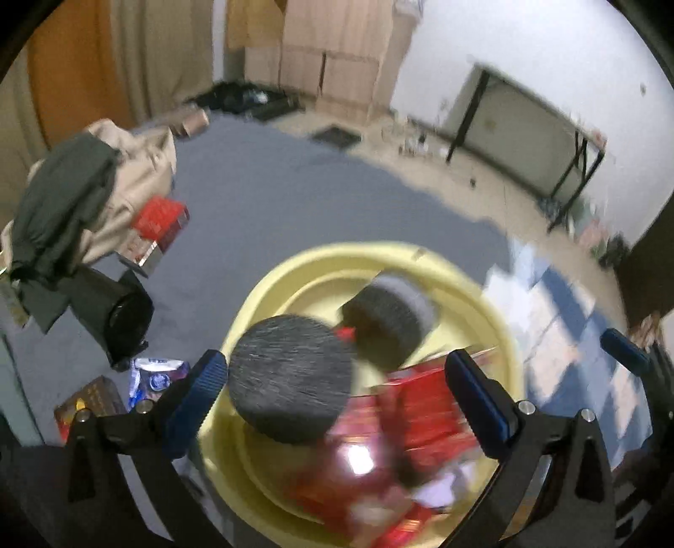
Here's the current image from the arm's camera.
> how much further back is pixel (x=515, y=207) compared to pixel (x=177, y=342)
1079 millimetres
> Estimate the distance from the camera to pixel (x=258, y=423).
113 millimetres
> Figure out the depth difference between pixel (x=220, y=247) and the closer pixel (x=191, y=422)
184 millimetres
